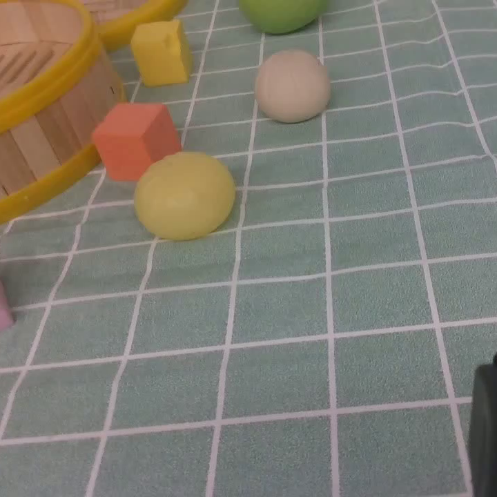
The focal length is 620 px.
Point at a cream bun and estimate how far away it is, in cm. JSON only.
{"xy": [291, 85], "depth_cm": 39.8}
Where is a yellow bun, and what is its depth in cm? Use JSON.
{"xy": [185, 196], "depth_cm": 33.0}
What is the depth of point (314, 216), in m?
0.352
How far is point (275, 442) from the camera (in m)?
0.254
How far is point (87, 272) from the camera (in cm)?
35.5
